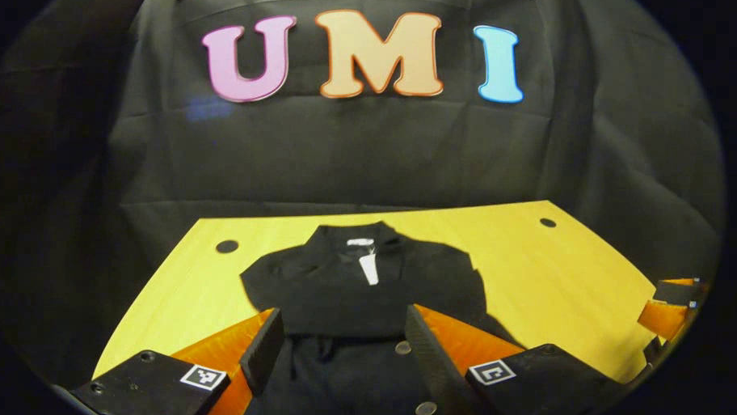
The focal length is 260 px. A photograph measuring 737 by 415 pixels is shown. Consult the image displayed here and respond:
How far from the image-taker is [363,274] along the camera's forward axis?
40.2 cm

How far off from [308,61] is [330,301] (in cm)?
62.9

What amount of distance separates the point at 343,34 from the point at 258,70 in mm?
257

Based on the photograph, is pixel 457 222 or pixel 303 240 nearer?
pixel 303 240

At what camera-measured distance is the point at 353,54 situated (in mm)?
552

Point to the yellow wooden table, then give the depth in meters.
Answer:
[551, 268], 0.405 meters

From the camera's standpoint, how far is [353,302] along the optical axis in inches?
12.79

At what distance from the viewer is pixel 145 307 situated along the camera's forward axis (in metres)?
0.269

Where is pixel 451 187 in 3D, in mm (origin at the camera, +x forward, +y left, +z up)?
(775, -262, 70)

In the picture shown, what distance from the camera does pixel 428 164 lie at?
28.69 inches

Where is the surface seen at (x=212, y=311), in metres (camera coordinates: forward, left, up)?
(0.300, 0.227, -0.179)

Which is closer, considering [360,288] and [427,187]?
[360,288]

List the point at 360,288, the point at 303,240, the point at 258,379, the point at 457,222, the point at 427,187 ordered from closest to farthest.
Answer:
the point at 258,379
the point at 360,288
the point at 303,240
the point at 457,222
the point at 427,187

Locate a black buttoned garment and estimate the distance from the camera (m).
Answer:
[361,293], 0.350 m

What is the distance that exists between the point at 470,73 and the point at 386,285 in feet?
2.159

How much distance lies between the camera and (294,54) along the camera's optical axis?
1.771ft

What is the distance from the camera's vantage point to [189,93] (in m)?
0.552

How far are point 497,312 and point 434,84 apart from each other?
2.062 ft

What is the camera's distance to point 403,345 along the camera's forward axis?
10.36 inches
